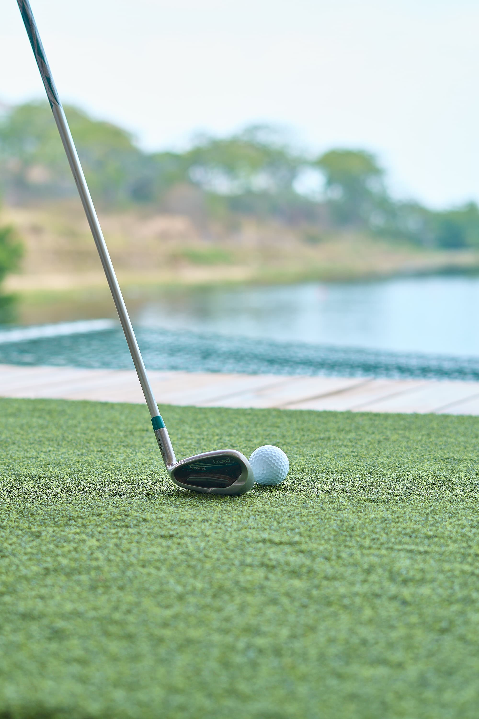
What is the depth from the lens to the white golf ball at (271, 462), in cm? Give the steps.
Edge pixels: (249, 463), (289, 463)
Physical span parallel to the image plane ≈ 10.7 cm
Apparent span = 289 - 249 = 40 px
Focal length ≈ 690 px
Distance = focal length * physical span / apparent span = 690 * 10.7 / 40 = 184.6 cm
